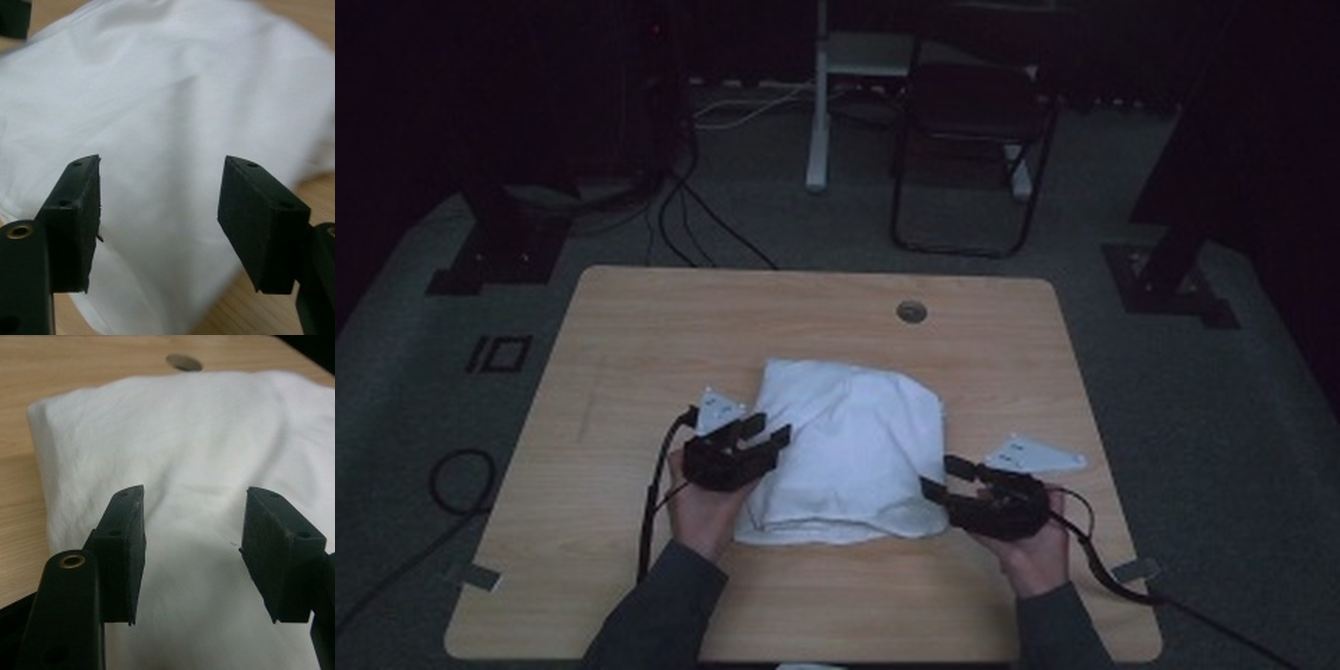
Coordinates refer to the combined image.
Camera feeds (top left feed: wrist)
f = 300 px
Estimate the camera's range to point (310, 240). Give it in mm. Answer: 70 mm.
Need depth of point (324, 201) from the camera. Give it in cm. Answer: 21.0 cm.
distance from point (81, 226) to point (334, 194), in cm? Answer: 19.0 cm.
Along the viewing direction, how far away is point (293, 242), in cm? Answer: 7.2 cm.
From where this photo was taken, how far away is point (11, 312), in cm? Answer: 4.7 cm.
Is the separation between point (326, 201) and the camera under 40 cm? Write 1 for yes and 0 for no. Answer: 1
